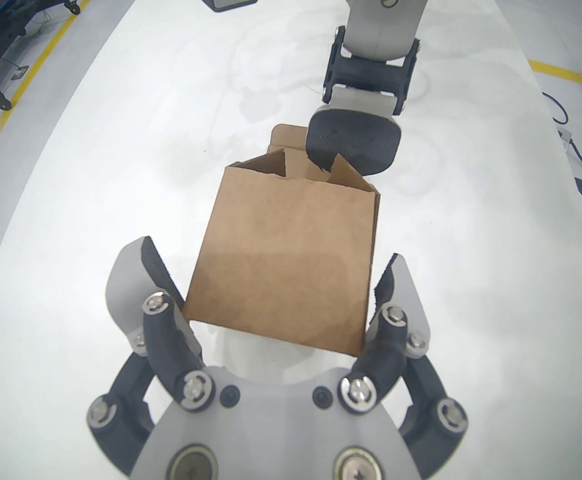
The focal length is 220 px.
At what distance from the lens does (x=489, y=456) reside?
136mm

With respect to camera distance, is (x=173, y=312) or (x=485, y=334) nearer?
(x=173, y=312)

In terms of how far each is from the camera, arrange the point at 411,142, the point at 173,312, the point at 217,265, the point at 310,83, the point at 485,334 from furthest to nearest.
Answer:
the point at 310,83 > the point at 411,142 > the point at 485,334 > the point at 217,265 > the point at 173,312

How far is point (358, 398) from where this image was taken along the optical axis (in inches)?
2.13

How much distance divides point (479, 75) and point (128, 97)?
0.427 meters

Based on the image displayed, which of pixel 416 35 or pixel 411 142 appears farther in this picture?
pixel 416 35

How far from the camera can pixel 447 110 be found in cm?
22.8

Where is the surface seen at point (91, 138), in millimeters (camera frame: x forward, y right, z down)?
(224, -203, -115)

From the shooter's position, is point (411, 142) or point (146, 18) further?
point (146, 18)

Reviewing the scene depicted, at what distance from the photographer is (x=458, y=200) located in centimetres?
19.7

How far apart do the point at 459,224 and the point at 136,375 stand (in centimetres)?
25.2

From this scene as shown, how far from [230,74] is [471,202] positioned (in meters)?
0.288

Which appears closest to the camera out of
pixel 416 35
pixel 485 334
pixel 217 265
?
pixel 217 265

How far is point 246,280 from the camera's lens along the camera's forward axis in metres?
0.102

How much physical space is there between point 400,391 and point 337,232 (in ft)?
0.442

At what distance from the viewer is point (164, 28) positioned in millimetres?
273

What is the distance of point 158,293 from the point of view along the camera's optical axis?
0.270ft

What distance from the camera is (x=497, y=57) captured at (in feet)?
0.839

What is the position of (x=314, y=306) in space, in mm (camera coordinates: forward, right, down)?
(101, 17, 29)

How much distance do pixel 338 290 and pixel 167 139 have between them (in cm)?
22.6

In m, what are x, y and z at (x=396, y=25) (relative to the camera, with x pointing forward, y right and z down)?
(0.106, 0.063, -0.116)

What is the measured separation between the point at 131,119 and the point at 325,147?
224 mm

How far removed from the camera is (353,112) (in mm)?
131
